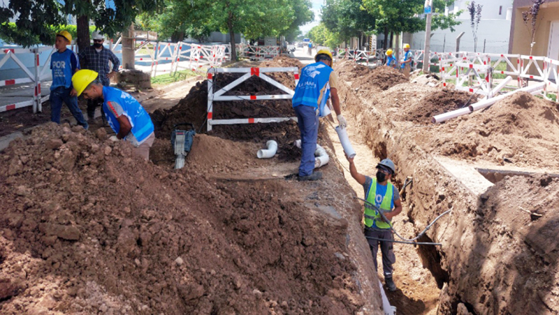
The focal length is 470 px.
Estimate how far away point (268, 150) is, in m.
7.355
